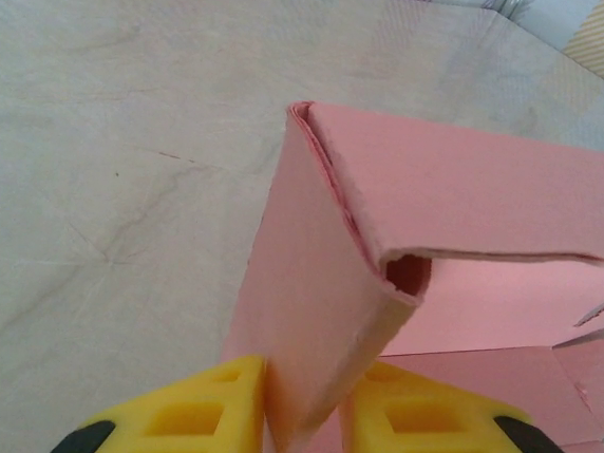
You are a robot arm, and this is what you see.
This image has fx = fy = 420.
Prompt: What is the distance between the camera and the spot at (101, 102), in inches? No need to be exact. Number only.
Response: 9

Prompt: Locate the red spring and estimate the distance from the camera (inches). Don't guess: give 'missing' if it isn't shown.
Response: missing

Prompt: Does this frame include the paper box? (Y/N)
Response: Y

